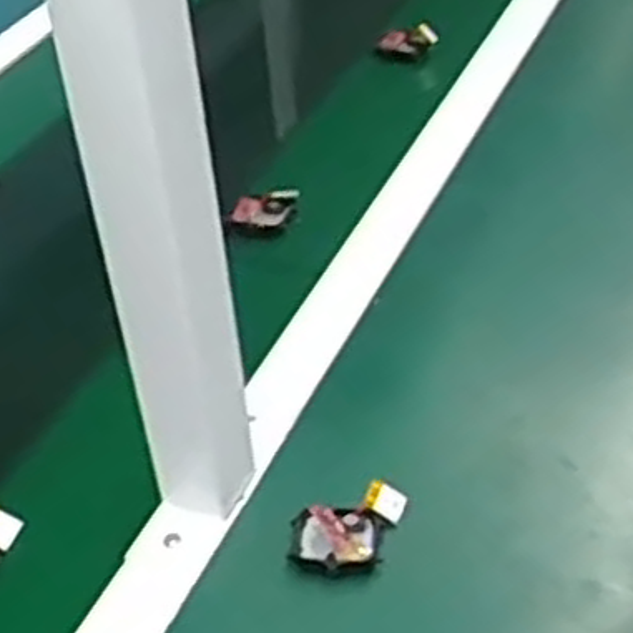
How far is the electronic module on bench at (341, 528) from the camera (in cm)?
59.4
